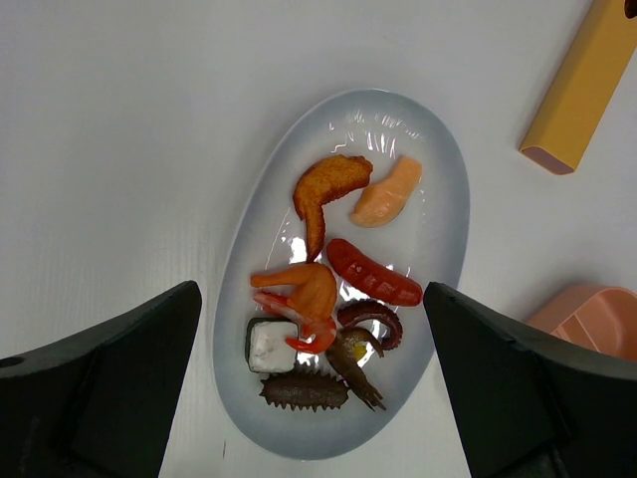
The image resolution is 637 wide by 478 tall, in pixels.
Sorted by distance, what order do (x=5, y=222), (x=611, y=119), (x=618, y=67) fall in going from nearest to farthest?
(x=5, y=222) < (x=618, y=67) < (x=611, y=119)

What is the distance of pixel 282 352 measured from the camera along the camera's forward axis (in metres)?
0.31

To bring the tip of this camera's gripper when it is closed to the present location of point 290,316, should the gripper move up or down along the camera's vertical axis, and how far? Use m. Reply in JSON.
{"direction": "down", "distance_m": 0.042}

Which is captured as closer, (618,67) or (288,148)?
(288,148)

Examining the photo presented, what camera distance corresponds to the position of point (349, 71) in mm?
351

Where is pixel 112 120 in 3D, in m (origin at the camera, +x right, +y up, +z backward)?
(-0.173, 0.102, -0.322)

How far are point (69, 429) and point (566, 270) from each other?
17.07 inches

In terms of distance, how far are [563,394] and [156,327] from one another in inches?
3.84

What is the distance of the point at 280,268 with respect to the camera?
13.14 inches

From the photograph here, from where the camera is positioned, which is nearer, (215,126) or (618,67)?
(215,126)

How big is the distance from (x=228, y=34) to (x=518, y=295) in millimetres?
364

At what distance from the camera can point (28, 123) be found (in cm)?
31.2

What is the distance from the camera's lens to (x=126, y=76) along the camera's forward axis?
323 mm

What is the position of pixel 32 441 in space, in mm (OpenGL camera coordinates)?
(-47, -32, -62)

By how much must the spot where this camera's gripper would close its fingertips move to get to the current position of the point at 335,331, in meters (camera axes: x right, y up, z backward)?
(0.015, -0.056, -0.182)

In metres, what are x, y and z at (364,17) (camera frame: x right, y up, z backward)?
(0.041, 0.207, -0.354)

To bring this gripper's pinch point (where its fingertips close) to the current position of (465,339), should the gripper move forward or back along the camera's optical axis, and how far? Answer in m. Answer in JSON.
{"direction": "back", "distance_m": 0.037}

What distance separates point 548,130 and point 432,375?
0.25 m

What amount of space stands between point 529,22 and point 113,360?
45.7 cm

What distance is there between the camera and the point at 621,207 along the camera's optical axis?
39.7 centimetres

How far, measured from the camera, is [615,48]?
1.201ft

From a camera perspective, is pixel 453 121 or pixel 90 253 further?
pixel 453 121

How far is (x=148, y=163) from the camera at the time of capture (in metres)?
0.33

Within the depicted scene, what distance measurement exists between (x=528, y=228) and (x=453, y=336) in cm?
30.9

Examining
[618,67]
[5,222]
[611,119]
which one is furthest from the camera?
[611,119]

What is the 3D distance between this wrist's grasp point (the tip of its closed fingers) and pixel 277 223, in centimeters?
18.9

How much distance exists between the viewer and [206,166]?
33.3 centimetres
